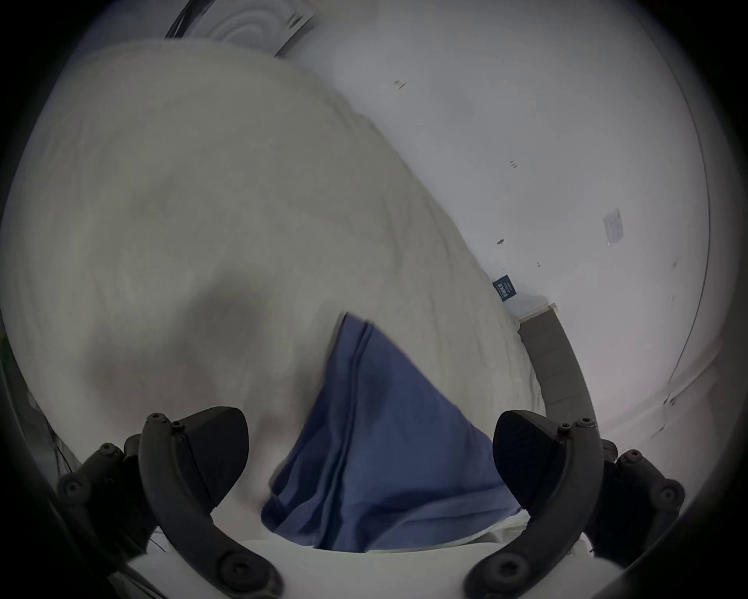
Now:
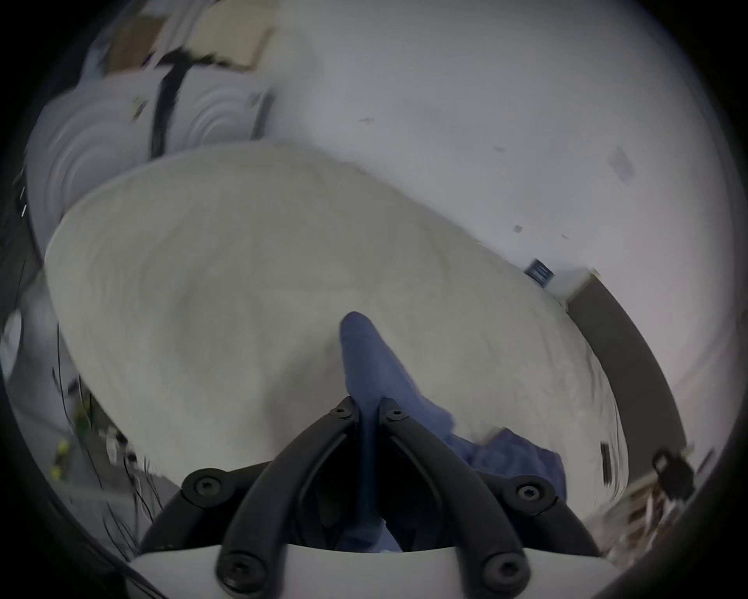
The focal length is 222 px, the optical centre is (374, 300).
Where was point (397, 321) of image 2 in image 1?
[415, 295]
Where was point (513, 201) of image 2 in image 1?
[506, 215]
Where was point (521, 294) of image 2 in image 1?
[493, 303]
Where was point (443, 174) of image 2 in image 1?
[452, 165]
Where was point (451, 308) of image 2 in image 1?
[451, 297]
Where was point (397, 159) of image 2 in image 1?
[415, 133]
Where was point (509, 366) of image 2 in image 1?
[488, 370]
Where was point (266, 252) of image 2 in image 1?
[282, 161]
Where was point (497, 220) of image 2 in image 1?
[485, 227]
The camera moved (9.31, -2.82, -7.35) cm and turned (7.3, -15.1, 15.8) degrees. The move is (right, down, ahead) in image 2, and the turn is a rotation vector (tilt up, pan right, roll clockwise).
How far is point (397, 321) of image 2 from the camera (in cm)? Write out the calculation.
In image 1: (415, 295)
Lens distortion: small
Corrected for the turn = (415, 295) rotated by (-7.3, 15.1, -15.8) degrees = (480, 303)
Parallax in x = 480 − 397 = 83 px
Pixels from centre = 480 − 374 = 106 px
Depth = (focal length × move right − pixels from centre × move ahead) / parallax = (222 × 9.31 − 106 × (-7.35)) / 83 = (2066.82 − (-779.1)) / 83 = 2845.92 / 83 = 34.3 cm
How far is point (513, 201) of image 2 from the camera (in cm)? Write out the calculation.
In image 1: (506, 215)
Lens distortion: too large to triangulate
Depth ≈ 92.6 cm
